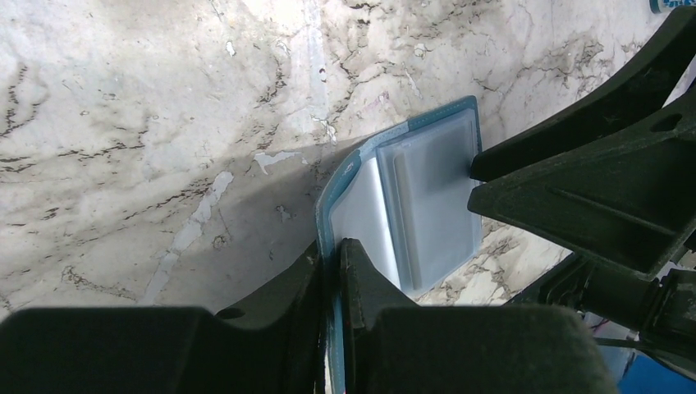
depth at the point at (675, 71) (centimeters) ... 16.4
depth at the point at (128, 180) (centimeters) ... 12.1
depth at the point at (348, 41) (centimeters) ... 15.8
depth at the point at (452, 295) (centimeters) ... 26.2
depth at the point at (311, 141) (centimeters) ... 15.9
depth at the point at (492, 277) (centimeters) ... 29.2
